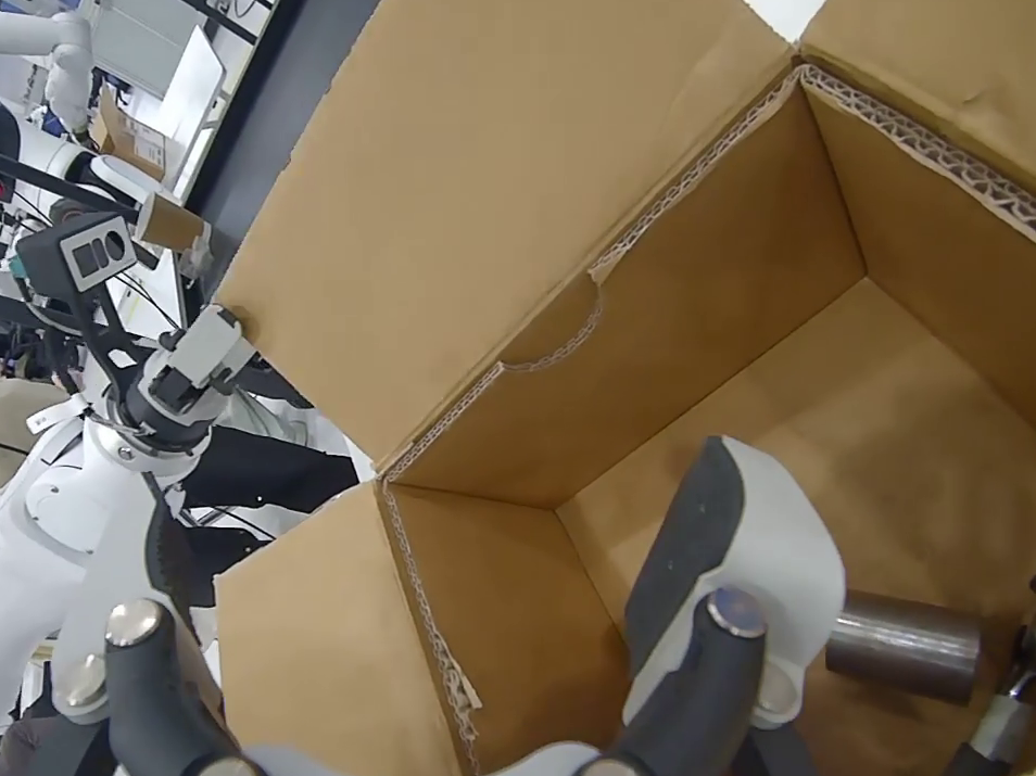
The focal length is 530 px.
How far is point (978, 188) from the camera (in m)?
0.120
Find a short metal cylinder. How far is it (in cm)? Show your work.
Pixel: (900, 650)
Edge pixels: (895, 688), (917, 602)
Span in pixels = √((917 - 895)² + (688 - 602)²) = 89 px
True span ≈ 3.6 cm
Depth = focal length · true span / span in pixels = 530 · 3.6 / 89 = 21.4 cm
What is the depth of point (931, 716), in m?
0.211
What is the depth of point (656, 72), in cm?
17.0
